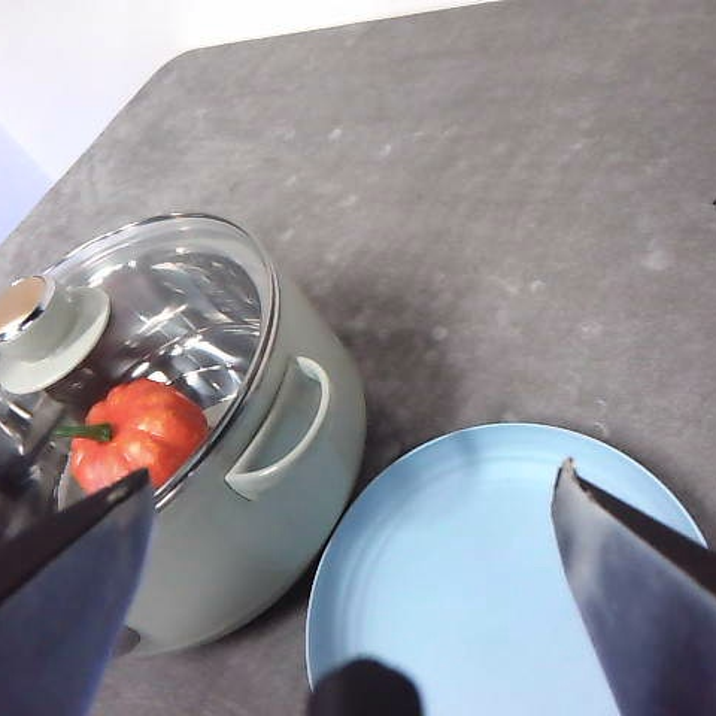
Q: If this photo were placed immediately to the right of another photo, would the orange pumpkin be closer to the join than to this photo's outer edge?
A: yes
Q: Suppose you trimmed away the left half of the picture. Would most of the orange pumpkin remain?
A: no
